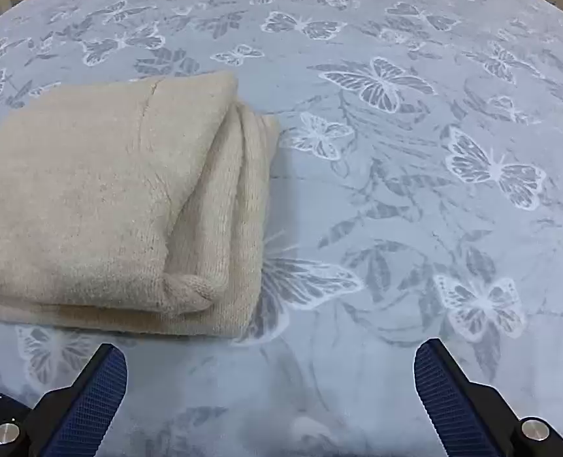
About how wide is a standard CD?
A standard CD is about 12 centimetres across.
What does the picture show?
A folded beige cloth lies on a pale grey-blue surface patterned with butterflies and leaves, with gripper fingers at the bottom edge.
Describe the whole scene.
A soft, folded beige cloth sits on the left of a grey-blue surface printed with white butterflies and grey leaves. The right side of the surface is clear. Two dark gripper fingers reach in from the bottom corners.
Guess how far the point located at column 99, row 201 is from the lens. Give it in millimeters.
approximately 220 mm
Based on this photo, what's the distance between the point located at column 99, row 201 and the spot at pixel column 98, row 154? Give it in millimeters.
approximately 49 mm
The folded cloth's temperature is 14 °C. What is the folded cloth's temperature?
The folded cloth's temperature is 14 °C.
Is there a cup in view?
No, there's no cup.
